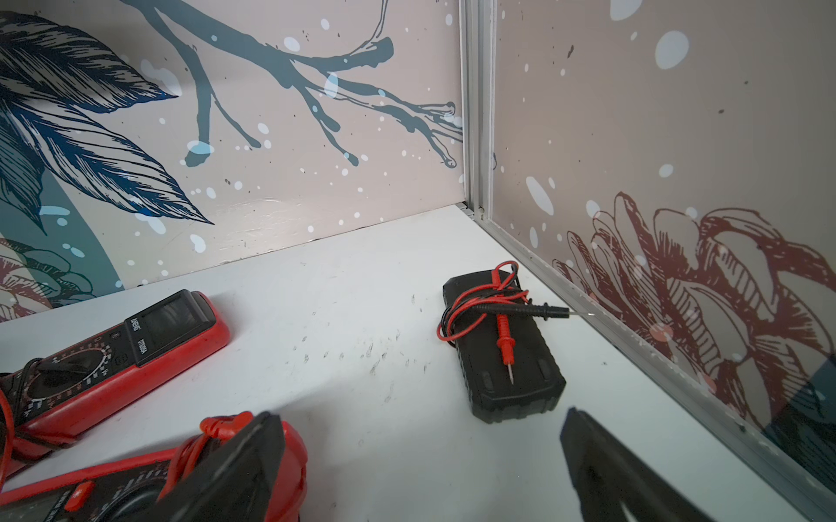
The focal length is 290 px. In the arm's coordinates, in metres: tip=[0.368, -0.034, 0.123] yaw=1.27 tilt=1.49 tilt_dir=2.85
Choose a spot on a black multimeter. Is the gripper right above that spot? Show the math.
Black multimeter: pixel (530, 383)
Going straight down, the gripper lands: below the picture
Offset right in the picture ≈ 0.067 m
Offset up in the picture ≈ 0.072 m
Picture right, in the arm's axes = (cos(yaw), sin(yaw)) = (cos(1.27), sin(1.27)) = (0.296, 0.955)
Picture up, in the arm's axes = (-sin(yaw), cos(yaw)) = (-0.955, 0.296)
Move = offset right * picture right + offset up * picture up = 0.067 * (0.296, 0.955) + 0.072 * (-0.955, 0.296) = (-0.049, 0.085) m
New position = tip + move = (0.368, -0.034) + (-0.049, 0.085) = (0.319, 0.051) m
Distance to move = sqrt((-0.049)^2 + 0.085^2) = 0.098 m
Lined up (within 0.02 m)? 0.098 >= 0.02, so no
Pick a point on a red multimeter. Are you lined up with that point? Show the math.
Red multimeter: pixel (136, 488)
Going straight down, the gripper lands: below the picture
Offset right in the picture ≈ -0.151 m
Offset up in the picture ≈ 0.015 m
Picture right, in the arm's axes = (cos(yaw), sin(yaw)) = (cos(1.27), sin(1.27)) = (0.296, 0.955)
Picture up, in the arm's axes = (-sin(yaw), cos(yaw)) = (-0.955, 0.296)
Move = offset right * picture right + offset up * picture up = -0.151 * (0.296, 0.955) + 0.015 * (-0.955, 0.296) = (-0.059, -0.140) m
New position = tip + move = (0.368, -0.034) + (-0.059, -0.140) = (0.309, -0.174) m
Distance to move = sqrt((-0.059)^2 + (-0.140)^2) = 0.152 m
Lined up (within 0.02 m)? 0.152 >= 0.02, so no
